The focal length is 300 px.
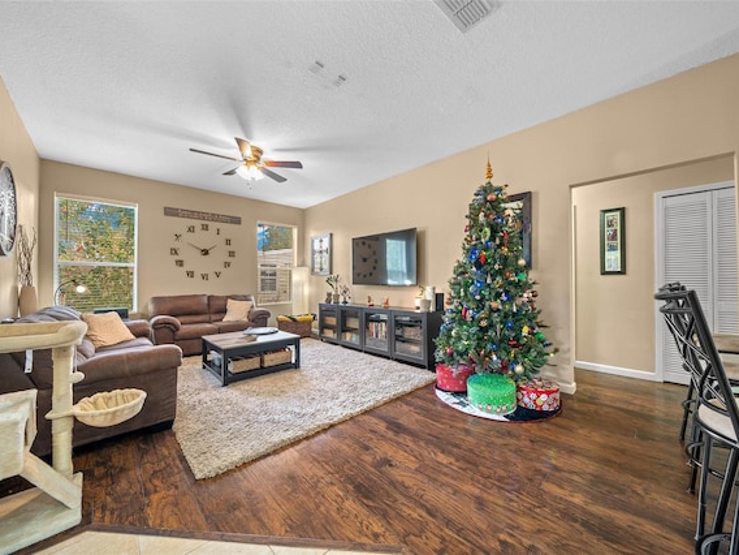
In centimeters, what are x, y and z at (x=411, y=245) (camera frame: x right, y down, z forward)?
(62, -46, 430)

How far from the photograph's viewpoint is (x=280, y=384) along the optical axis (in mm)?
3144

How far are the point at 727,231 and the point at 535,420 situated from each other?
8.86 ft

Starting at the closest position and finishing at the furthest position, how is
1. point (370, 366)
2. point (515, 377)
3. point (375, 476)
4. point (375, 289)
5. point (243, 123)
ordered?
point (375, 476) → point (515, 377) → point (243, 123) → point (370, 366) → point (375, 289)

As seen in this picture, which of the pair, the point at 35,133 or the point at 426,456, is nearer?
the point at 426,456

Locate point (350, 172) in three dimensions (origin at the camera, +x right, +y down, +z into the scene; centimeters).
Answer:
(-27, -160, 458)

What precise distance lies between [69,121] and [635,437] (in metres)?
5.73

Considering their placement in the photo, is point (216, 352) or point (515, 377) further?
point (216, 352)

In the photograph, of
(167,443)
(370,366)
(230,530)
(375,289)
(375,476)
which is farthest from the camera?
(375,289)

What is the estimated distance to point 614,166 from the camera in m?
2.64

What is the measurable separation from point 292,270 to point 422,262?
336cm

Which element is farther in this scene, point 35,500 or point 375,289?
point 375,289

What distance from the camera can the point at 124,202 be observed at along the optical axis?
474 centimetres

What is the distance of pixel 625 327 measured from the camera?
3328mm

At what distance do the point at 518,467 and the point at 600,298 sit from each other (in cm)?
272

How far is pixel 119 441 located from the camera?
2.18m

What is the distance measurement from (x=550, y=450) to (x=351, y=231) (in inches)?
171

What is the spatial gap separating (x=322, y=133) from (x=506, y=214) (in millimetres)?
2152

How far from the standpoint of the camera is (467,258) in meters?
2.84

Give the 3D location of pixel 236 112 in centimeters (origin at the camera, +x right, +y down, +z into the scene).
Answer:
(-126, -157, 291)

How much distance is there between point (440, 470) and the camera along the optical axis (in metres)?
1.77

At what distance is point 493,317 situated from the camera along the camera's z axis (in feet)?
8.61

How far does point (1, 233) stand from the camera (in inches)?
99.6
